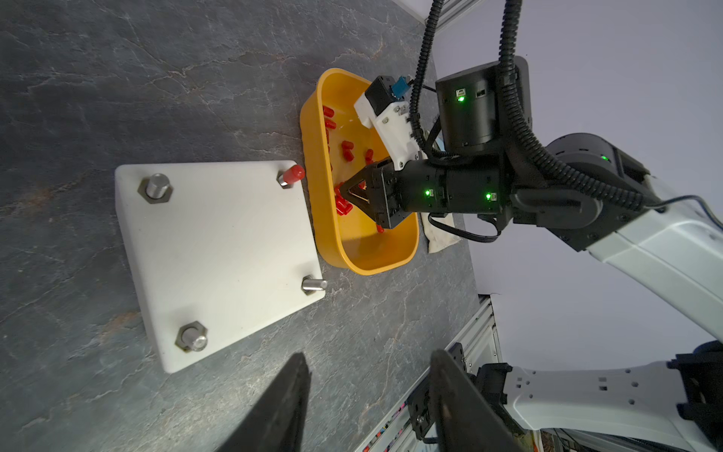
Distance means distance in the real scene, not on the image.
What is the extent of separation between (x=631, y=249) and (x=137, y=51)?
16.71 inches

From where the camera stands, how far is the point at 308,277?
20.2 cm

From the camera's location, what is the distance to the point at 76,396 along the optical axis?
0.592 ft

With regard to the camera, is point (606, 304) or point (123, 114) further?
point (606, 304)

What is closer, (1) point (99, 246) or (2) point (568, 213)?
(2) point (568, 213)

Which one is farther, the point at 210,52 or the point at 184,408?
the point at 210,52

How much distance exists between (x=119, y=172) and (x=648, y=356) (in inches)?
34.09

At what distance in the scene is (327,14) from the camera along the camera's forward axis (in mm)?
406

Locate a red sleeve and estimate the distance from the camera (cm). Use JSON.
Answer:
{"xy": [292, 174], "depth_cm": 18.8}

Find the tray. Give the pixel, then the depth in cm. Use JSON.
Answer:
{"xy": [325, 194], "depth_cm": 29.2}

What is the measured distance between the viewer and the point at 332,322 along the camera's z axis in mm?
340

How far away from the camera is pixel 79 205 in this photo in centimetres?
19.3

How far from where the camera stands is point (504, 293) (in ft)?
2.25

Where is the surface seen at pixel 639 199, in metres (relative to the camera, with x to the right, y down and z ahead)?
(0.171, -0.014, 0.158)

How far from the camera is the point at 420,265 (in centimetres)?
50.0

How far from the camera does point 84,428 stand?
0.18m

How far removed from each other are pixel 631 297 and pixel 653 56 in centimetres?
43.5

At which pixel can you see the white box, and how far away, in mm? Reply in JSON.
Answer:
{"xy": [219, 255], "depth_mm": 157}

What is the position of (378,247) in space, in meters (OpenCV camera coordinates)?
(0.022, 0.036, 0.397)

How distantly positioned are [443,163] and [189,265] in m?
0.21
